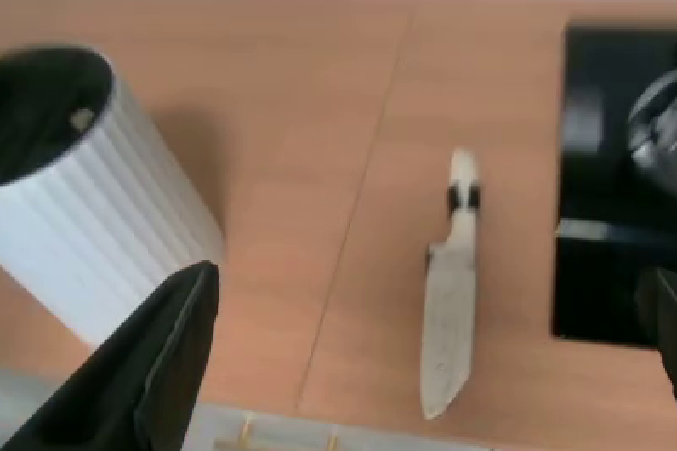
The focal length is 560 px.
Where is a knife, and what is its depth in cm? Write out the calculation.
Location: (451, 254)
Endpoints: (428, 283), (476, 285)
Span in pixels = sqrt((476 - 428)^2 + (285 - 283)^2) = 48 px
Real span ≈ 3.9 cm
Depth = focal length * real span / span in pixels = 560 * 3.9 / 48 = 45.5 cm
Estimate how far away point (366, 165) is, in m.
0.54
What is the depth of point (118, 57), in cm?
66.6
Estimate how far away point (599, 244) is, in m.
0.47
